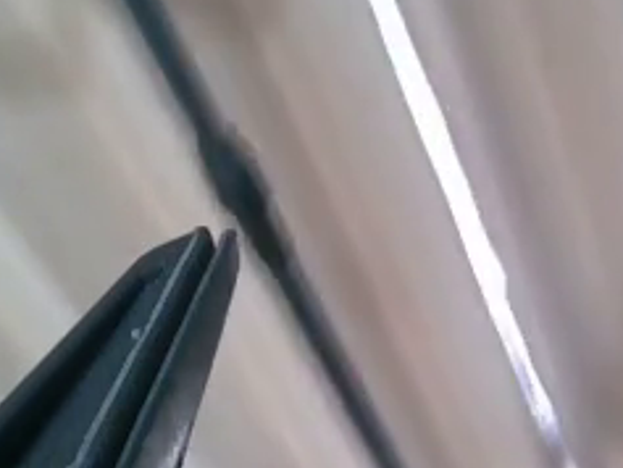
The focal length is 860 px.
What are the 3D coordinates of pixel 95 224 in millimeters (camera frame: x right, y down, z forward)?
(-192, -8, 847)

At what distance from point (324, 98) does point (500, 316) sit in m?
0.301

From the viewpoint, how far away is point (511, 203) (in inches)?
32.80

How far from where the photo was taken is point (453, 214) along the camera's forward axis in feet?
2.737

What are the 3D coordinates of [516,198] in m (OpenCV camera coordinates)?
(0.206, -0.037, 0.834)

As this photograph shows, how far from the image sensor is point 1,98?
0.784m

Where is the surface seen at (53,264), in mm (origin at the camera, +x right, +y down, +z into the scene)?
(-229, 29, 843)

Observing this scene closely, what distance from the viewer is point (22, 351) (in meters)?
0.945

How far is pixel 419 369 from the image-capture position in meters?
0.979

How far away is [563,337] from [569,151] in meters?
0.227

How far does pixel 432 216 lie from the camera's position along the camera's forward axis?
840 millimetres

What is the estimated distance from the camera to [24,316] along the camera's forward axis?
90.3 cm

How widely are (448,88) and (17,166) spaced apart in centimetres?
38.0

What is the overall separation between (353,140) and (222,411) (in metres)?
0.360

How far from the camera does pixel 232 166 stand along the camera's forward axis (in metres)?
0.530

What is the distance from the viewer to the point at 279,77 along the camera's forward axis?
31.87 inches

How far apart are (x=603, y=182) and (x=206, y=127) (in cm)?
48.0

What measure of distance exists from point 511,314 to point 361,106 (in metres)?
0.284
